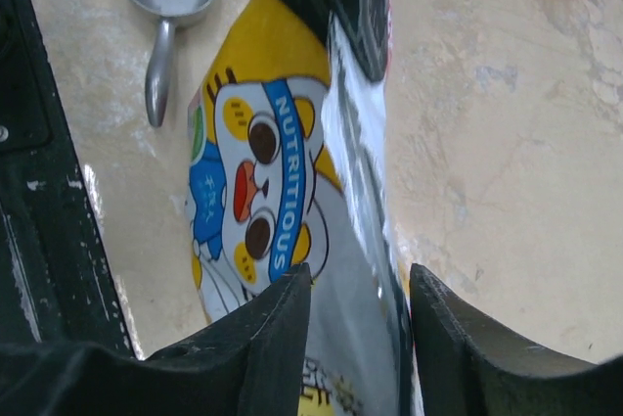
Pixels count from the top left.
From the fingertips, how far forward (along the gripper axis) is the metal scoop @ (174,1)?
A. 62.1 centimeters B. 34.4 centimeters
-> B.
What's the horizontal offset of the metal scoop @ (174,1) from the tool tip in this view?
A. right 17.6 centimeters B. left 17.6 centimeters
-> B.
